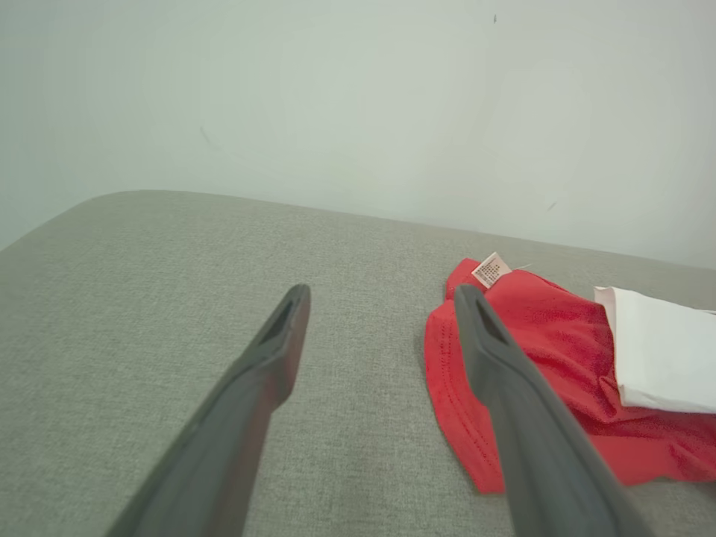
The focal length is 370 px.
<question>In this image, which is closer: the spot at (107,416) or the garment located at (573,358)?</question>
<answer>spot at (107,416)</answer>
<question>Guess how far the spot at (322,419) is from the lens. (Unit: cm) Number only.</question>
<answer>20.4</answer>
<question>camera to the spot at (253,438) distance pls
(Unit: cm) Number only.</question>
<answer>7.0</answer>
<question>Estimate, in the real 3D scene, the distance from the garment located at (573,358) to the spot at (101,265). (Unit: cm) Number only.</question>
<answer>35.9</answer>
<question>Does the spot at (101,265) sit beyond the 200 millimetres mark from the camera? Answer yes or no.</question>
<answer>yes</answer>
